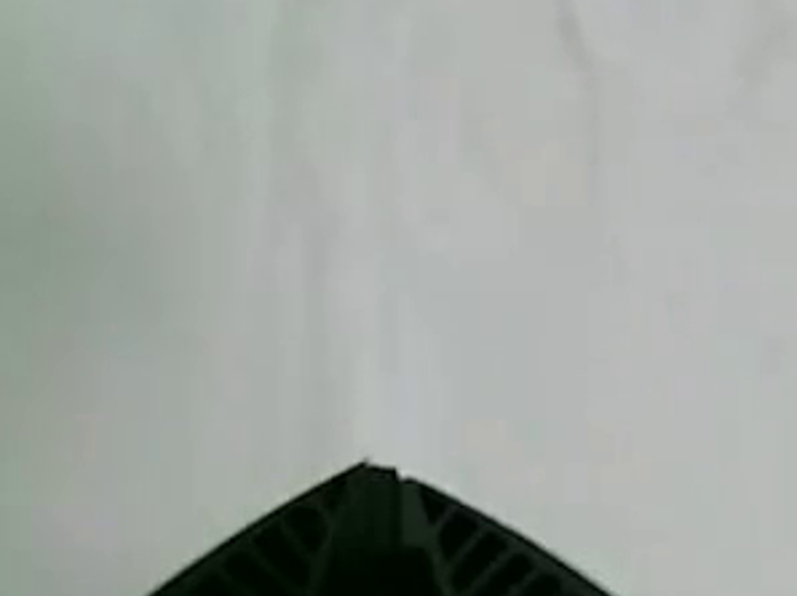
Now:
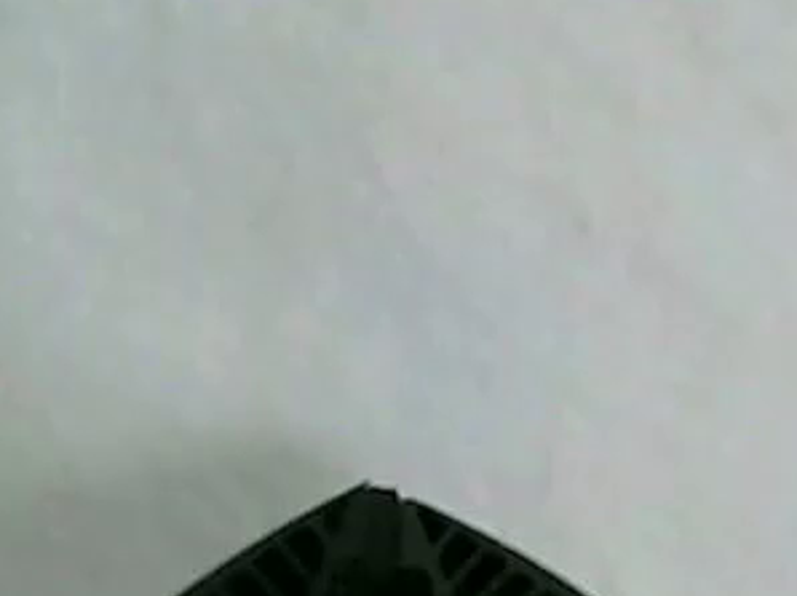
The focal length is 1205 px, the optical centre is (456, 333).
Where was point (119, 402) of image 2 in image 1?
[573, 402]
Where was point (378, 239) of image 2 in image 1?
[745, 297]
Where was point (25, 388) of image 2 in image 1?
[511, 393]
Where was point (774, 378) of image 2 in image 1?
out of view
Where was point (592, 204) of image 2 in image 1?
out of view
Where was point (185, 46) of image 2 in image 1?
[609, 164]
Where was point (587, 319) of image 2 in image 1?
out of view
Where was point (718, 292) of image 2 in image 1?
out of view
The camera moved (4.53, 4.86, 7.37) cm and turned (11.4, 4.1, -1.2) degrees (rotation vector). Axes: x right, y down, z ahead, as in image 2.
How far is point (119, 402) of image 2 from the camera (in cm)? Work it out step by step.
Match in image 1: (573, 402)
Lens distortion: small
Corrected for the turn = (573, 402) rotated by (-11.4, -4.1, 1.2) degrees = (484, 649)
Shift in x = 484 − 119 = 365 px
Pixels from centre = 484 − 456 = 28 px
Depth = (focal length × move right − pixels from centre × move ahead) ÷ shift = (1205 × 4.53 − 28 × 7.37) ÷ 365 = (5458.65 − 206.36) ÷ 365 = 5252.29 ÷ 365 = 14.4 cm
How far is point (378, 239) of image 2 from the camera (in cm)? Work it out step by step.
Match in image 1: (745, 297)
Lens distortion: small
Corrected for the turn = (745, 297) rotated by (-11.4, -4.1, 1.2) degrees = (657, 543)
Shift in y = 543 − 239 = 304 px
Pixels from centre = 543 − 333 = 210 px
Depth = (focal length × move down − pixels from centre × move ahead) ÷ shift = (1205 × 4.86 − 210 × 7.37) ÷ 304 = (5856.3 − 1547.7) ÷ 304 = 4308.6 ÷ 304 = 14.2 cm
